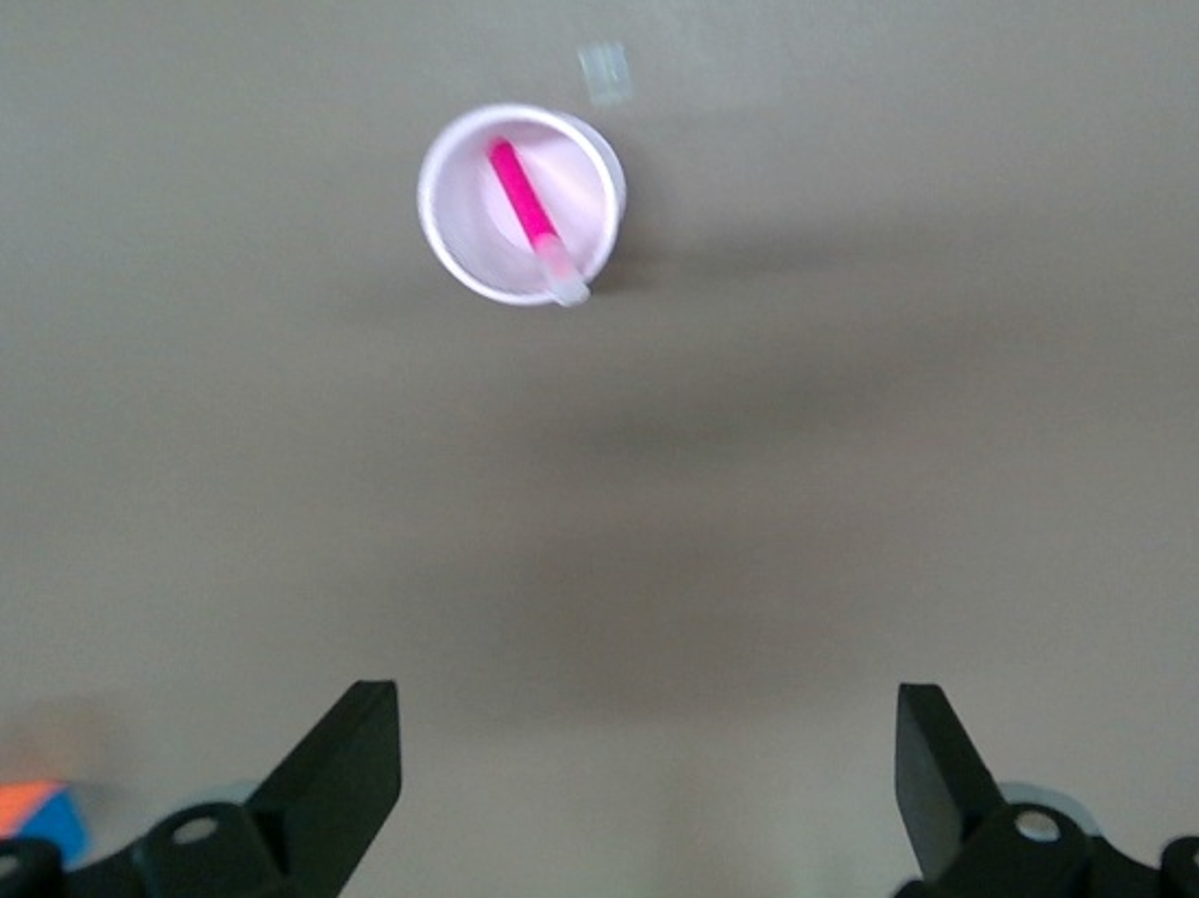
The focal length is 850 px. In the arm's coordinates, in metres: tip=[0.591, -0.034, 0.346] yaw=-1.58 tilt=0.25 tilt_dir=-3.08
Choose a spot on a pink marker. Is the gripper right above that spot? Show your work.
Pink marker: pixel (563, 277)
Where the gripper would land: (674, 290)
Offset right in the image ~ -0.050 m
Offset up in the image ~ 0.030 m
Image right, in the arm's axes = (cos(yaw), sin(yaw)) = (cos(-1.58), sin(-1.58)) = (-0.009, -1.000)
Image up, in the arm's axes = (-sin(yaw), cos(yaw)) = (1.000, -0.009)
Move = offset right * image right + offset up * image up = -0.050 * (-0.009, -1.000) + 0.030 * (1.000, -0.009) = (0.030, 0.050) m
Target = tip + move = (0.591, -0.034) + (0.030, 0.050) = (0.621, 0.016) m
Length of the move = sqrt(0.030**2 + 0.050**2) = 0.058 m
Lined up (within 0.02 m)? 0.058 >= 0.02, so no
